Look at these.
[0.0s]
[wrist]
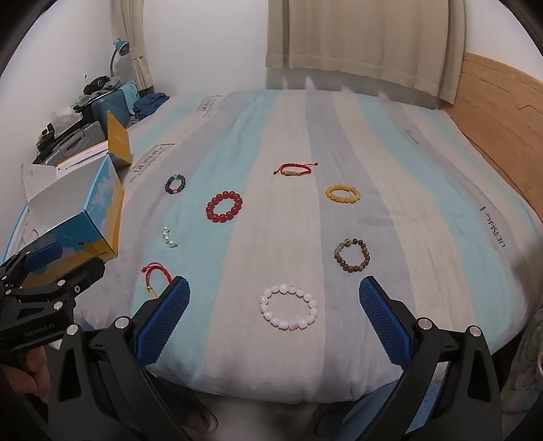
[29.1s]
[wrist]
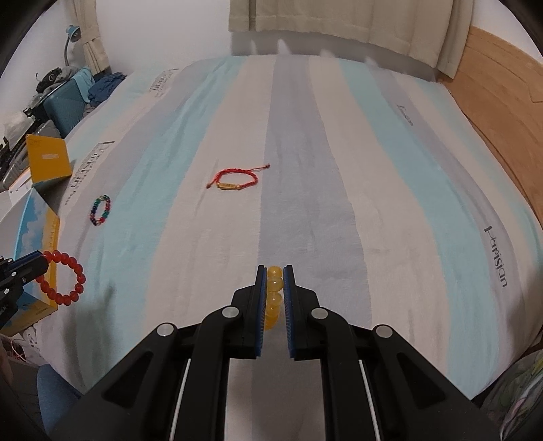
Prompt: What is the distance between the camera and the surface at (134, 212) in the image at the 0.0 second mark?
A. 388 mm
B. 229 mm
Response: A

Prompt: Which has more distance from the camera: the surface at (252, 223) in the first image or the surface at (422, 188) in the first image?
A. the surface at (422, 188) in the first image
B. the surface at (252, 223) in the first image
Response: A

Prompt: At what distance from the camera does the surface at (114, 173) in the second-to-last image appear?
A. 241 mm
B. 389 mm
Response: B

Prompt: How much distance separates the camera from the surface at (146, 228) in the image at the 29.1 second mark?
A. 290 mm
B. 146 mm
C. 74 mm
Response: A

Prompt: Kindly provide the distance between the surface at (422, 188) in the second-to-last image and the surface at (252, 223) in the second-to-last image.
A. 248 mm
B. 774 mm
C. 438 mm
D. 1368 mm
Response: C

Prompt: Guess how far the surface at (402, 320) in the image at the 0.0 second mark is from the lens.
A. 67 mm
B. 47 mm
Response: A

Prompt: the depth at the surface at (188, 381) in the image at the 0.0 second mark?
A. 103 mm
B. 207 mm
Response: B

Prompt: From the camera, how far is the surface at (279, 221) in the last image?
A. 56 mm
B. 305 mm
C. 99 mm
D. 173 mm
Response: B

